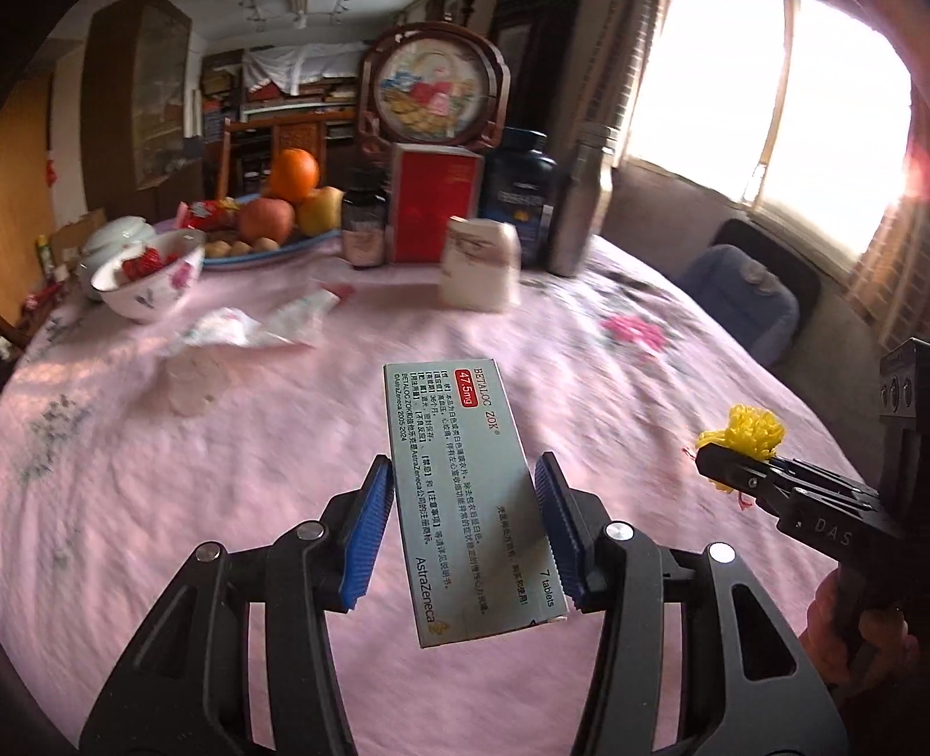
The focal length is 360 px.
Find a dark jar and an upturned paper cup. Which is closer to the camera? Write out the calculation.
Dark jar: pixel (364, 230), depth ≈ 37.0 cm
Upturned paper cup: pixel (480, 271), depth ≈ 32.5 cm
Compare the depths: 32.5 < 37.0
Answer: upturned paper cup
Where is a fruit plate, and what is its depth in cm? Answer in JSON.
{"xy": [290, 253], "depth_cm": 38.6}
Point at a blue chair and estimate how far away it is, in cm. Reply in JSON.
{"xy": [739, 303], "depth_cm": 80.7}
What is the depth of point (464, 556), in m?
0.10
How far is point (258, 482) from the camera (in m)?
0.18
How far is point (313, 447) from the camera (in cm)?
20.8
